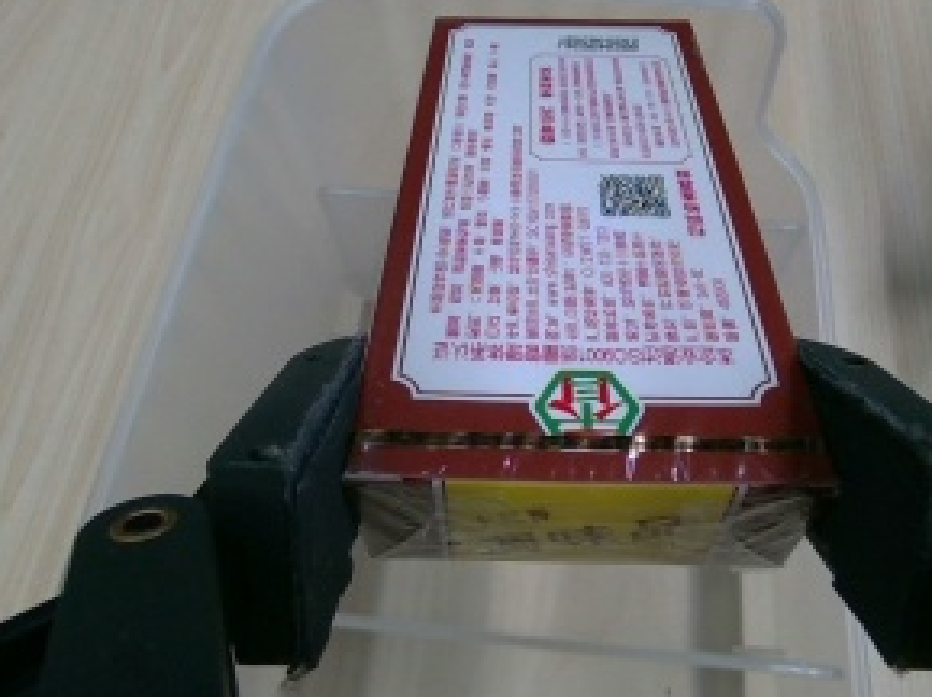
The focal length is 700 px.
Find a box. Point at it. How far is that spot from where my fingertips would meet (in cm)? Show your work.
Where the fingertips would meet: pixel (576, 382), depth ≈ 11.2 cm
Box: pixel (585, 427), depth ≈ 7.8 cm
Forward = object depth − fingertip depth = 7.8 − 11.2 = -3.4 cm
Right of the fingertips ≈ -0.2 cm
Down from the fingertips ≈ 0.3 cm
Distance = √(forward² + right² + down²) = √((-3.4)² + (-0.2)² + 0.3²) = 3.4 cm
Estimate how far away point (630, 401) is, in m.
0.080
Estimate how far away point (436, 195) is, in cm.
10.2
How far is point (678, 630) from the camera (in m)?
0.194
